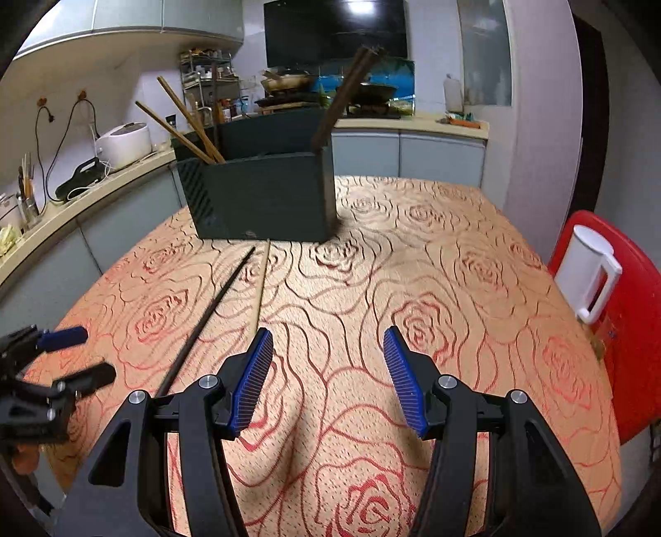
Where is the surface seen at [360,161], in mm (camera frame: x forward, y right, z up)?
(1041, 139, 479)

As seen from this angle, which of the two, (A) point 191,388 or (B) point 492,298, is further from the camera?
(B) point 492,298

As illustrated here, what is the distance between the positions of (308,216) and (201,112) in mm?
1377

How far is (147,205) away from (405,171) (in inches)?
40.67

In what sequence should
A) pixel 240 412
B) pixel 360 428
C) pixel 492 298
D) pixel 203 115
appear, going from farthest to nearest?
1. pixel 203 115
2. pixel 492 298
3. pixel 360 428
4. pixel 240 412

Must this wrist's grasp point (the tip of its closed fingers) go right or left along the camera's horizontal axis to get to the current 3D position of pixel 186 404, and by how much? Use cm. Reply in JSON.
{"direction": "left", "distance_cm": 4.4}

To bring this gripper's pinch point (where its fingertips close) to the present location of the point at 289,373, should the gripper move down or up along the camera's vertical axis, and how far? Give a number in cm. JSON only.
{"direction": "down", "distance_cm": 3.8}

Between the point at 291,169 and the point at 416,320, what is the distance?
7.90 inches

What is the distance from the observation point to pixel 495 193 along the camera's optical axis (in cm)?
78.5

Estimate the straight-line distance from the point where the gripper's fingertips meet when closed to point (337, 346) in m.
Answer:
0.065

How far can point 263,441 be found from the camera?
0.426 ft

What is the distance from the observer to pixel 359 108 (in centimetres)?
113.9

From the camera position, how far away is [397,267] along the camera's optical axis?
266mm

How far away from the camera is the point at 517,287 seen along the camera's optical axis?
223 mm

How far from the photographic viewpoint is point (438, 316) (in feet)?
0.675

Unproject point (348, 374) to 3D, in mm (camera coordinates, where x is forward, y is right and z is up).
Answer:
(169, 14, -74)

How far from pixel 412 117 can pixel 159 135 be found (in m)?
1.333

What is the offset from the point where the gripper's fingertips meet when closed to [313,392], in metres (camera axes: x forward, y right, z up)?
(0.030, -0.011, -0.046)

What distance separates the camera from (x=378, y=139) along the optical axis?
95.9 centimetres

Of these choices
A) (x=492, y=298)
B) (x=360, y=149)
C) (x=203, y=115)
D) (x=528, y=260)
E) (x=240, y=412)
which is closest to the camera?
(x=240, y=412)

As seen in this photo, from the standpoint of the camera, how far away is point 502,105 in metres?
0.626

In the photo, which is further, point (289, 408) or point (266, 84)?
point (266, 84)

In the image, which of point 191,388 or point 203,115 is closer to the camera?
point 191,388

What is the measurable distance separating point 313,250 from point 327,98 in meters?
1.491

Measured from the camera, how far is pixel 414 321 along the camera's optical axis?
0.205 metres

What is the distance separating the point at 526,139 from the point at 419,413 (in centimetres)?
92.5

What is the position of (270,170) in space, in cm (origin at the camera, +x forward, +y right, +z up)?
(26.7, -6.5, 11.3)
